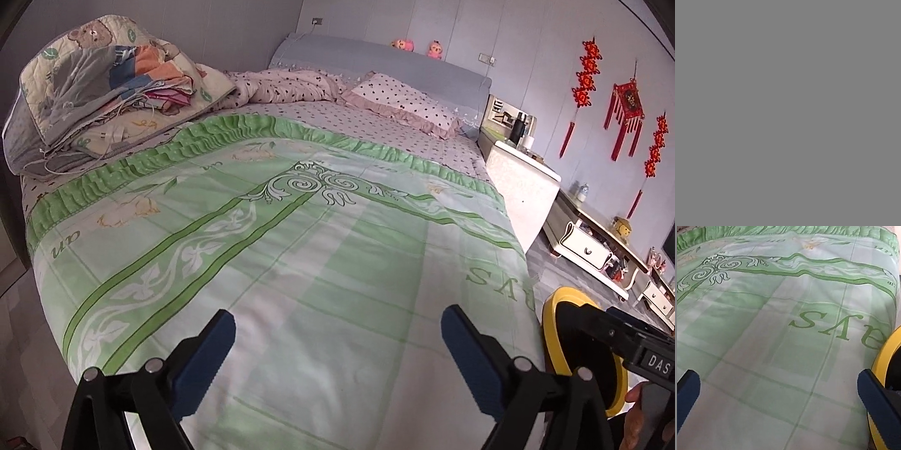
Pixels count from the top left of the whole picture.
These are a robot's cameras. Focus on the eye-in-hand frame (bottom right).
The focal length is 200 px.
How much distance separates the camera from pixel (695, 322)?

That's 14.4 in.

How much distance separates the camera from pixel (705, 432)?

That's 8.5 in.

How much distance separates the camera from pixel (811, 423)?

That's 8.5 in.

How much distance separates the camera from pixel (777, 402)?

That's 9.4 in.

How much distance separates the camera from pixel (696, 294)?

That's 17.3 in.

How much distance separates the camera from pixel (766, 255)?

That's 21.2 in.

